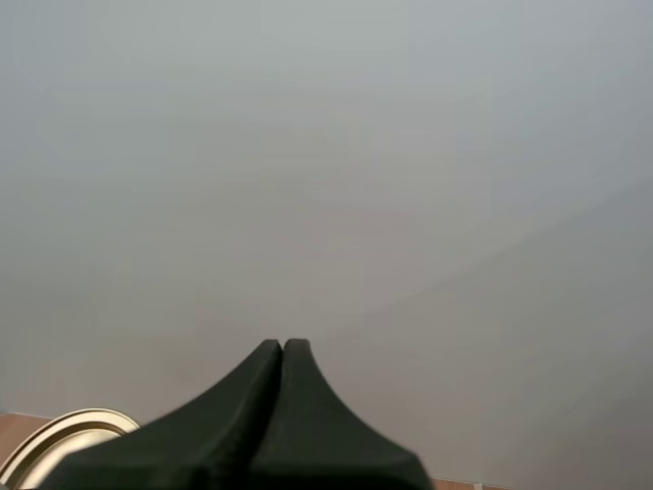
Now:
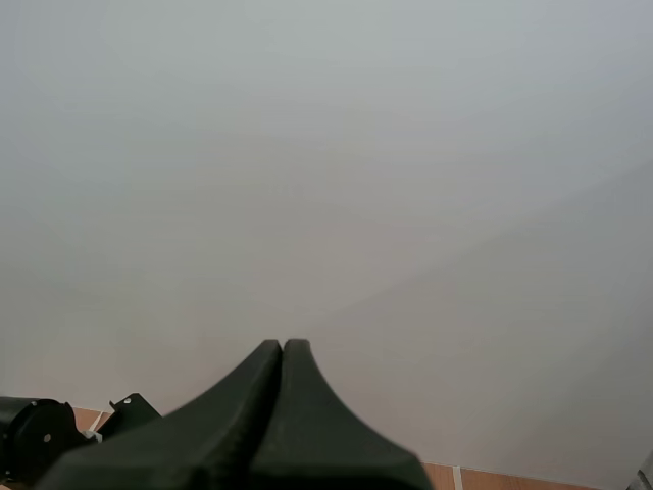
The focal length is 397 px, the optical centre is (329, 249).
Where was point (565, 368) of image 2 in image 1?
[597, 383]
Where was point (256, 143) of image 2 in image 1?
[247, 145]
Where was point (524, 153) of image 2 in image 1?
[553, 149]
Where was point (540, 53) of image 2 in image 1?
[573, 31]
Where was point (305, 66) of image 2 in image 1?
[299, 56]
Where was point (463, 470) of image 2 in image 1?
[486, 486]
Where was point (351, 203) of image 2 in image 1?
[355, 209]
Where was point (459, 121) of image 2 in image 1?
[477, 114]
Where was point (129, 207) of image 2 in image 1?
[113, 218]
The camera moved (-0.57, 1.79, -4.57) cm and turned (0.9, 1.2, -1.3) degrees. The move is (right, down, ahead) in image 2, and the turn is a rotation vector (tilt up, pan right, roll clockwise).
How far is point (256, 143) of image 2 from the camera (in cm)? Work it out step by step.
Match in image 1: (247, 145)
Lens distortion: small
Corrected for the turn = (247, 145) rotated by (-0.9, -1.2, 1.3) degrees = (241, 149)
Disparity in x = 241 − 256 = -15 px
Pixels from centre = 241 − 329 = -88 px
Depth = (focal length × move right − pixels from centre × move ahead) / disparity = (397 × (-0.57) − (-88) × (-4.57)) / (-15) = (-226.29 − 402.16) / (-15) = -628.45 / (-15) = 41.9 cm
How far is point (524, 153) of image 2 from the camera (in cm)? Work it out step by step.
Match in image 1: (553, 149)
Lens distortion: small
Corrected for the turn = (553, 149) rotated by (-0.9, -1.2, 1.3) degrees = (543, 162)
Disparity in x = 543 − 524 = 19 px
Pixels from centre = 543 − 329 = 214 px
Depth = (focal length × move right − pixels from centre × move ahead) / disparity = (397 × (-0.57) − 214 × (-4.57)) / 19 = (-226.29 − (-977.98)) / 19 = 751.69 / 19 = 39.6 cm
